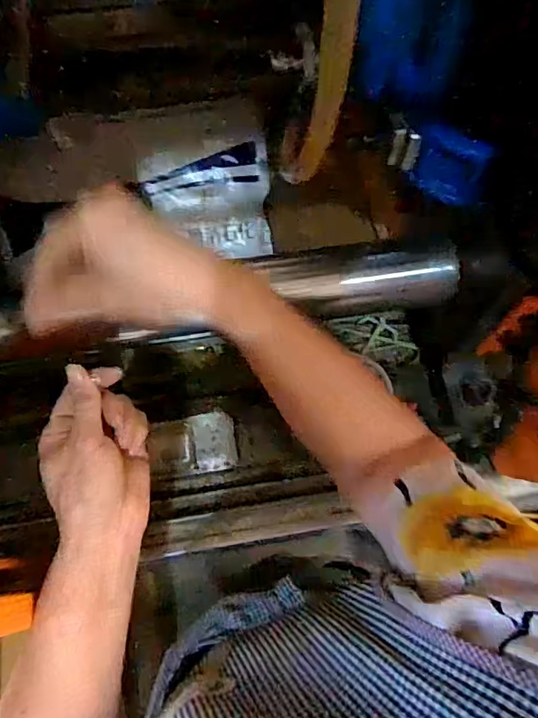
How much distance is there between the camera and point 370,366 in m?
0.59

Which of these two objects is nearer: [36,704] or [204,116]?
[36,704]

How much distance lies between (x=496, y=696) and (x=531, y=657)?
2.2cm

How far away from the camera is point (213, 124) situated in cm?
100.8

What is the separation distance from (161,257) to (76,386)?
122mm

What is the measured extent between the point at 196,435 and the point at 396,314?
304 mm

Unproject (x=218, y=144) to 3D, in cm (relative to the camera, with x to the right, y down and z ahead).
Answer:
(-9.8, -41.9, 102.2)

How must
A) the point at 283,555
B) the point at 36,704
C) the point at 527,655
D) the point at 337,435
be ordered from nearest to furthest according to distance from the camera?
the point at 527,655, the point at 36,704, the point at 337,435, the point at 283,555

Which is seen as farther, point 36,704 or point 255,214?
point 255,214

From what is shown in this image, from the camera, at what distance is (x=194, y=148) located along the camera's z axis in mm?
1025

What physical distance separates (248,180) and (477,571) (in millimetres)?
917

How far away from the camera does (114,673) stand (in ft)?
1.12

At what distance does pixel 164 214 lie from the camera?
105.8 cm

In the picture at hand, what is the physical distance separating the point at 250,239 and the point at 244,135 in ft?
0.65

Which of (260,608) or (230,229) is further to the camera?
(230,229)

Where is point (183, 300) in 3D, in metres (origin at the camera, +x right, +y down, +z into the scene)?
(-0.052, -0.036, 0.316)

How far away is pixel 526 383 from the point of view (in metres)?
0.55

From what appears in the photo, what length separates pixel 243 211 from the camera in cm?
106.5

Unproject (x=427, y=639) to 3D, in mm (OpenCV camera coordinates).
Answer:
(79, 138, 259)

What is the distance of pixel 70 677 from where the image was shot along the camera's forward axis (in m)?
0.32

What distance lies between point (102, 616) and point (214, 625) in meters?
0.22

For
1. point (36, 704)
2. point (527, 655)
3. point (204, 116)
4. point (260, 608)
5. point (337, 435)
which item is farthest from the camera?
point (204, 116)

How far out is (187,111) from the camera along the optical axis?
3.278ft
